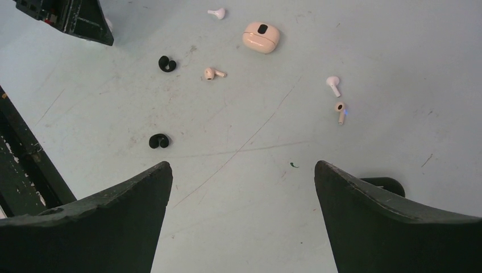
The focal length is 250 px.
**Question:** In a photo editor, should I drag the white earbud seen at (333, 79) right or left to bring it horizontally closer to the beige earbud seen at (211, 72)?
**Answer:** left

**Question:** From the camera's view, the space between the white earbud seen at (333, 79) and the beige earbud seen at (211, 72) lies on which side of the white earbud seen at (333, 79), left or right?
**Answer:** left

